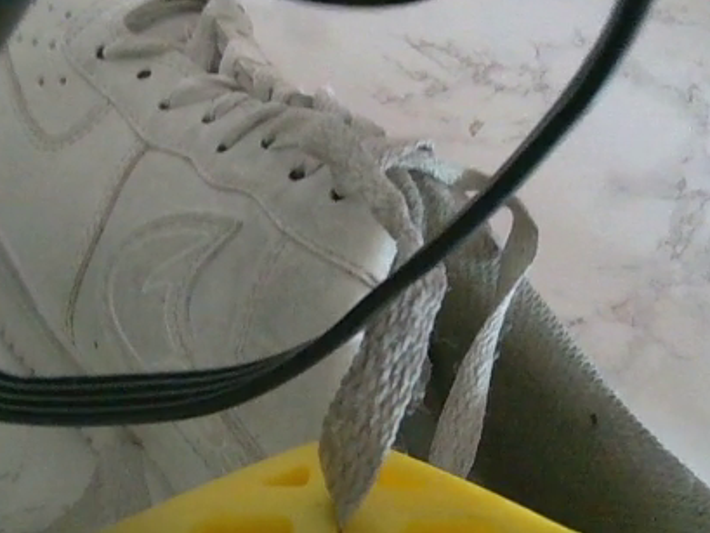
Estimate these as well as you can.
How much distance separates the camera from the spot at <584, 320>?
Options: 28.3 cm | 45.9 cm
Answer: 28.3 cm
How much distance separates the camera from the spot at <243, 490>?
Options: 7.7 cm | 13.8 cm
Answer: 7.7 cm
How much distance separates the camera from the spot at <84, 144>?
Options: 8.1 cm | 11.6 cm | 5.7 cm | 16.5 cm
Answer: 16.5 cm
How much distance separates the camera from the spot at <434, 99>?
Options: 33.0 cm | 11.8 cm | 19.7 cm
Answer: 33.0 cm
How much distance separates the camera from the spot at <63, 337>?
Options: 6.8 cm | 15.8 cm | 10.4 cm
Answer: 15.8 cm
